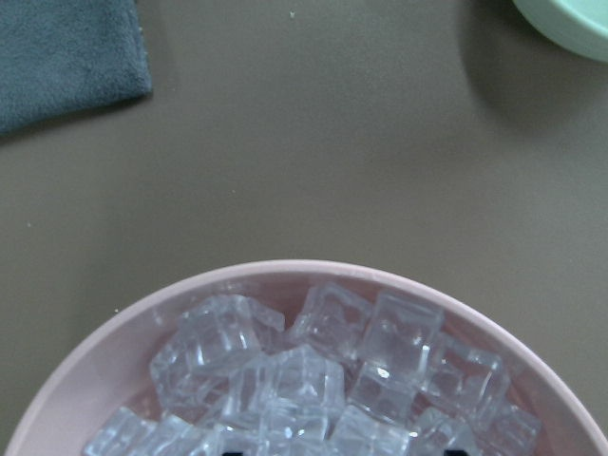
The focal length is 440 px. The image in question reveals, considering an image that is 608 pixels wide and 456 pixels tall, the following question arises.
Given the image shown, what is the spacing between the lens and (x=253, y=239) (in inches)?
9.10

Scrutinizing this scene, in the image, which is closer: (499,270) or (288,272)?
(288,272)

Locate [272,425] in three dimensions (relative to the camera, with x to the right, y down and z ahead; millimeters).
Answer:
(-12, 72, 158)

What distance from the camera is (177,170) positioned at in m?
0.235

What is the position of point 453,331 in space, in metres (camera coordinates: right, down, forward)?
(0.049, 0.035, 0.145)

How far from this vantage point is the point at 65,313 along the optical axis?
241 millimetres

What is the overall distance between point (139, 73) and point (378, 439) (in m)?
0.203

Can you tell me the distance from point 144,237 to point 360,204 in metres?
0.117

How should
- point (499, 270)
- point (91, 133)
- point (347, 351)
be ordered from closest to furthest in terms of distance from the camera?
point (347, 351)
point (499, 270)
point (91, 133)

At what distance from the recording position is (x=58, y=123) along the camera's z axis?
24.2cm

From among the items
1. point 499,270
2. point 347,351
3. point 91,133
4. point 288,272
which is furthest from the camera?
point 91,133

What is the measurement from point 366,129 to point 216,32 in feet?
0.314

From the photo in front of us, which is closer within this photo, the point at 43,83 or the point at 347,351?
the point at 347,351

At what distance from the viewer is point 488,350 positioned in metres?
0.147

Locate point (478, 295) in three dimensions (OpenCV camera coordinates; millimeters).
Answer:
(86, 35, 220)

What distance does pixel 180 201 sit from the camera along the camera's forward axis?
0.235 meters

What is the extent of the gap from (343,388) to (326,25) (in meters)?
0.178

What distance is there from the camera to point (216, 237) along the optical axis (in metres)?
0.233

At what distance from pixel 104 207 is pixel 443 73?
0.192 m

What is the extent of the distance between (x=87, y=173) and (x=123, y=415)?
13.1 cm

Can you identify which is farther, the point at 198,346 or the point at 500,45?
the point at 500,45

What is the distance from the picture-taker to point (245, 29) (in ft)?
0.763

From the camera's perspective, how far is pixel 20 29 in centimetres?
23.3
